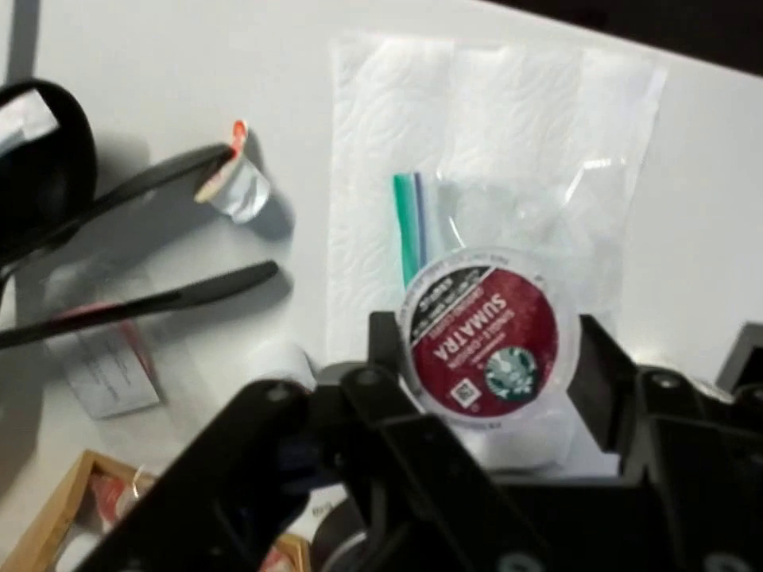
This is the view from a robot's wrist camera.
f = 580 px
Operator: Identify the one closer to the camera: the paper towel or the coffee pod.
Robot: The coffee pod
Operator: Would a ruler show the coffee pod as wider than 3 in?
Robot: No
